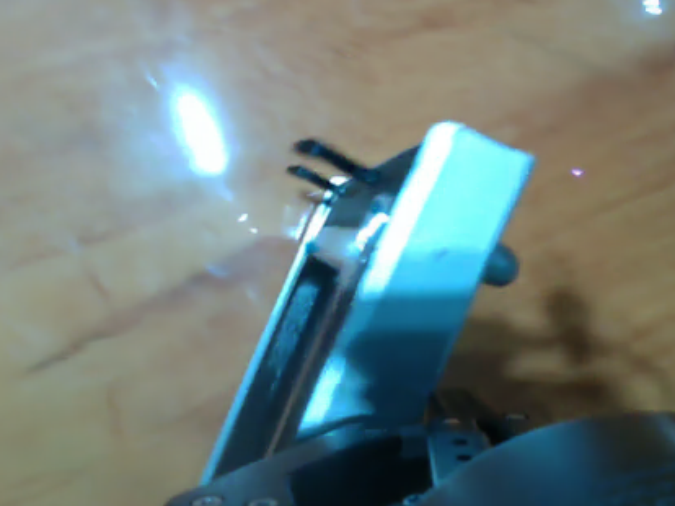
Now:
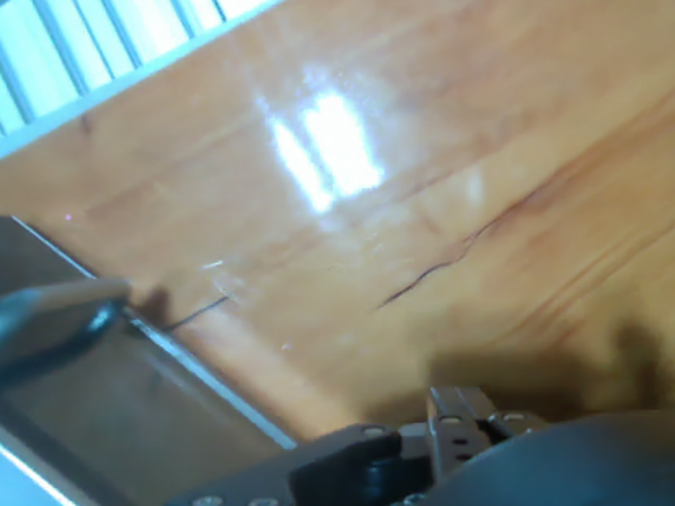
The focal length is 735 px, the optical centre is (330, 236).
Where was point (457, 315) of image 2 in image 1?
[112, 394]
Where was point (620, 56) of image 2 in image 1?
[334, 125]
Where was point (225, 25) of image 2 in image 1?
out of view
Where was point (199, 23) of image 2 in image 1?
out of view
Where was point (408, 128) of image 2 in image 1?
[82, 168]
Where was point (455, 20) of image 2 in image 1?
[154, 52]
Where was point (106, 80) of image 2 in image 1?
out of view
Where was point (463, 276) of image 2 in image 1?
[126, 350]
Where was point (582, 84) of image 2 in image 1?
[289, 149]
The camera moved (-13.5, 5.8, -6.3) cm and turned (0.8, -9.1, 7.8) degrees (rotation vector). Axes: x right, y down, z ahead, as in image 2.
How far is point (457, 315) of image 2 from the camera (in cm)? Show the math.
Match in image 1: (112, 394)
Lens distortion: small
Without the rotation = (112, 394) rotated by (-0.8, 9.1, -7.8) degrees = (257, 419)
Shift in x = 257 - 457 = -200 px
Pixels from centre = 257 - 330 = -73 px
Depth = (focal length * move right - pixels from centre * move ahead) / shift = (735 * (-13.5) - (-73) * (-6.3)) / (-200) = (-9922.5 - 459.9) / (-200) = -10382.4 / (-200) = 51.9 cm
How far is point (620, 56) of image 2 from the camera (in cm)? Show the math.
Match in image 1: (334, 125)
Lens distortion: small
Without the rotation = (334, 125) rotated by (-0.8, 9.1, -7.8) degrees = (437, 127)
Shift in x = 437 - 620 = -183 px
Pixels from centre = 437 - 330 = 107 px
Depth = (focal length * move right - pixels from centre * move ahead) / shift = (735 * (-13.5) - 107 * (-6.3)) / (-183) = (-9922.5 - (-674.1)) / (-183) = -9248.4 / (-183) = 50.5 cm
